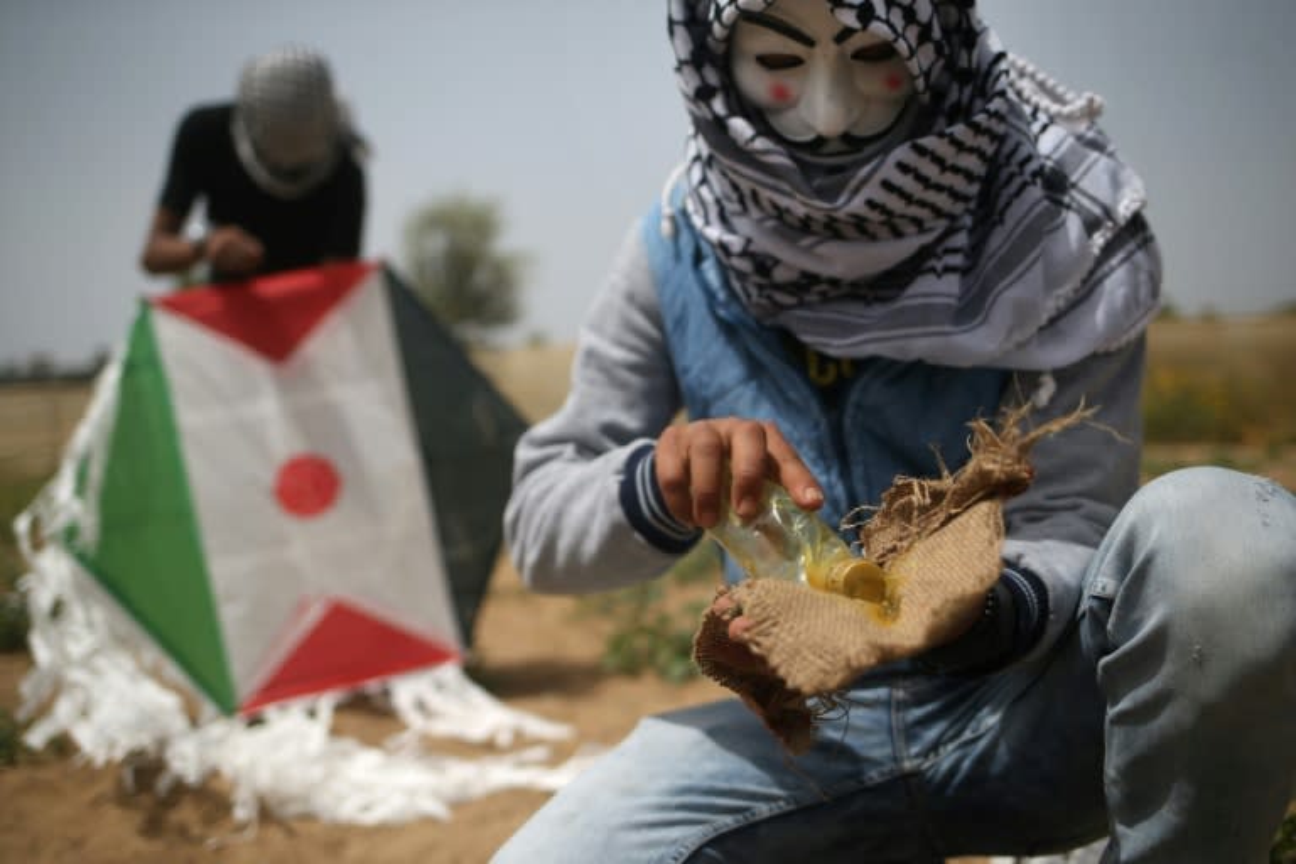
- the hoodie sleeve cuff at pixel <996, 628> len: 0.1 m.
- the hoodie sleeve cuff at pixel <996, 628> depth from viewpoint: 1.2 m.
